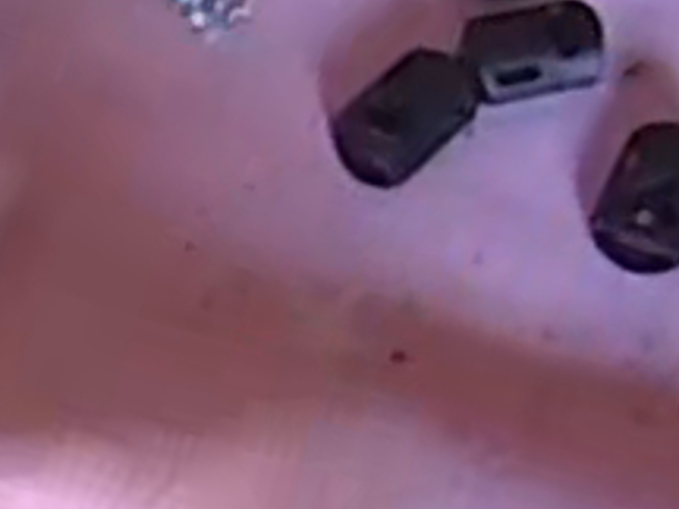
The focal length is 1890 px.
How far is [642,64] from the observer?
0.291m

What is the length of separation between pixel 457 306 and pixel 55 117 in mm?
66

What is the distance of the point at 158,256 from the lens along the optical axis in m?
0.273

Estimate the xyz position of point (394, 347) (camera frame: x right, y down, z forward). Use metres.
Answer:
(0.008, 0.013, 0.270)

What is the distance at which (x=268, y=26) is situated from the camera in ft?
0.956

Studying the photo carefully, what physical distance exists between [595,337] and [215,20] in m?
0.074

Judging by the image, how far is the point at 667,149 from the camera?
27.7 centimetres

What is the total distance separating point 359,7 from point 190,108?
1.23 inches

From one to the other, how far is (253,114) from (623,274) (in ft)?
0.193

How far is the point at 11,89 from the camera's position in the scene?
11.17 inches

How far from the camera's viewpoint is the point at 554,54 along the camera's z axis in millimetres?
285

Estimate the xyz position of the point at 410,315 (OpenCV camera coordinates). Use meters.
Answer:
(0.010, 0.009, 0.273)

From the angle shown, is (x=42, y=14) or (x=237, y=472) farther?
(x=42, y=14)

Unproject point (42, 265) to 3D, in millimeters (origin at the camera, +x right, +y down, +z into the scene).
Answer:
(-42, 2, 268)

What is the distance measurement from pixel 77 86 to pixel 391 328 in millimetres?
61

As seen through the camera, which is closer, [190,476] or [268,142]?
[190,476]

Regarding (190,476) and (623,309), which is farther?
(623,309)

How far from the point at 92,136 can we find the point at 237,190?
23 millimetres

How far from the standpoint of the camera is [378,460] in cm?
24.7

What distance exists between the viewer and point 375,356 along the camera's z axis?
0.269 m

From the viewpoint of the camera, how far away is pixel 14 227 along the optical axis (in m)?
0.272
